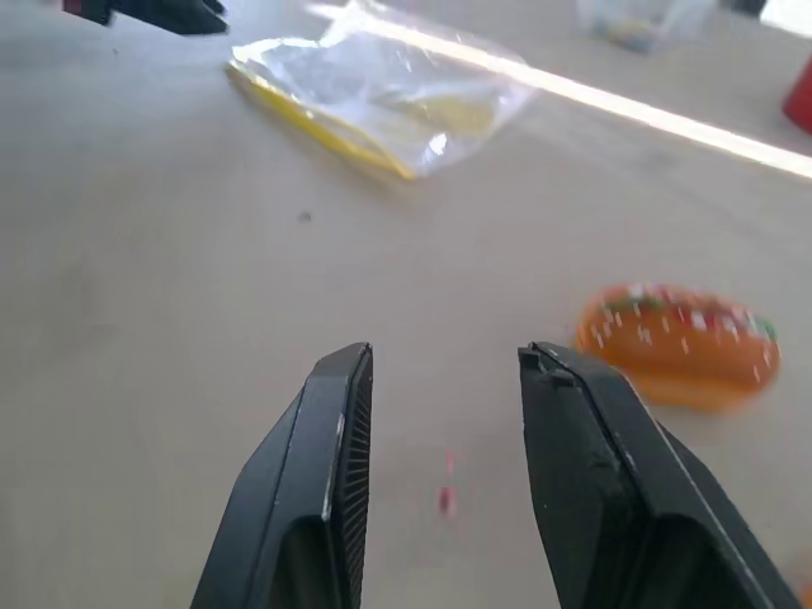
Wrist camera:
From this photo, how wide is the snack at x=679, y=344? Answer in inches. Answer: ~1.9 in
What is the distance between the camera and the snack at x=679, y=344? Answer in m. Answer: ~0.194 m
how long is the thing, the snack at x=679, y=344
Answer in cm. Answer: ~8.0 cm
